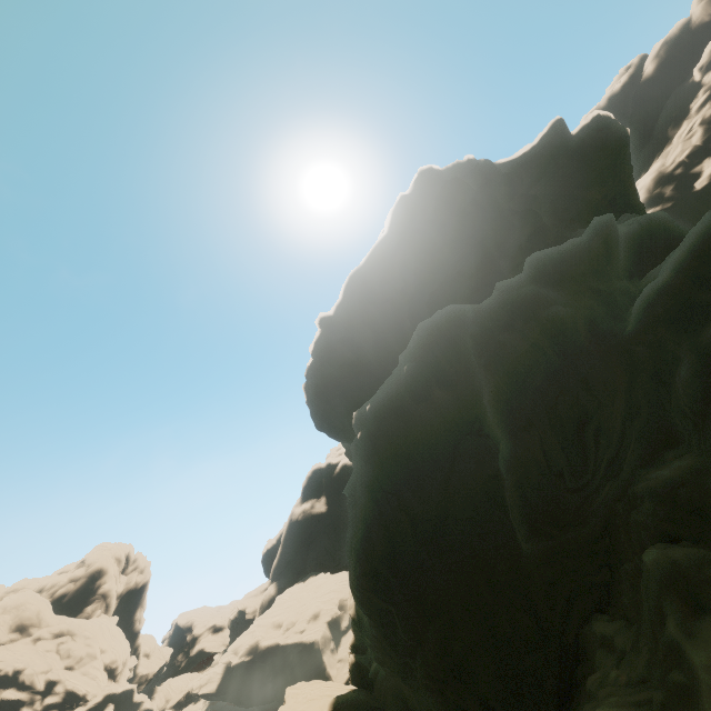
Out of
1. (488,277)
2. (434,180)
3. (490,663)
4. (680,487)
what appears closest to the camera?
(680,487)

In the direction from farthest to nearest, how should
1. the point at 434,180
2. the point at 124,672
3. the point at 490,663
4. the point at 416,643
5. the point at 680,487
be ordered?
the point at 124,672 → the point at 434,180 → the point at 416,643 → the point at 490,663 → the point at 680,487

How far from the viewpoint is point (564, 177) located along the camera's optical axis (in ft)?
128

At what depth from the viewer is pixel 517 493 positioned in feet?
45.9

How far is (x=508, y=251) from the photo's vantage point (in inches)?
1411

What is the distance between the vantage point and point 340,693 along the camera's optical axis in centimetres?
2883

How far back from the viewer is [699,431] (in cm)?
1262

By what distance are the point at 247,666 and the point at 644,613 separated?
80.1m

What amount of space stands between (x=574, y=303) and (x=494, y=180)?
1100 inches

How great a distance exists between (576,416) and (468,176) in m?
35.2

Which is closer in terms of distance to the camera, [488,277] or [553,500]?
[553,500]

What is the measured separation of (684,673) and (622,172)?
46724 millimetres

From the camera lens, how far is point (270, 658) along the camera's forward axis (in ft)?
214

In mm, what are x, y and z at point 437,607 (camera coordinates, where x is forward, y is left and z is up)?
(15125, -3474, -10706)

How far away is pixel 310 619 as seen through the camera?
68062 millimetres

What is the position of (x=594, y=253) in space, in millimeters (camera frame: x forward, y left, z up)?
(20031, -13490, 5728)

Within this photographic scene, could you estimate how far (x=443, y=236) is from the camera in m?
35.4

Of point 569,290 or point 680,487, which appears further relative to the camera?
point 569,290

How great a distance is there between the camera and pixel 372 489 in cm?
1727

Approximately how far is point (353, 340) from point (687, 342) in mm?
33269

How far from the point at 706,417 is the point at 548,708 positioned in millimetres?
12982

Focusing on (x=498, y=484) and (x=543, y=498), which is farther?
(x=498, y=484)

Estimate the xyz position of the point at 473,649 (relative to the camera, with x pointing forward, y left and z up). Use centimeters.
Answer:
(1431, -476, -1183)
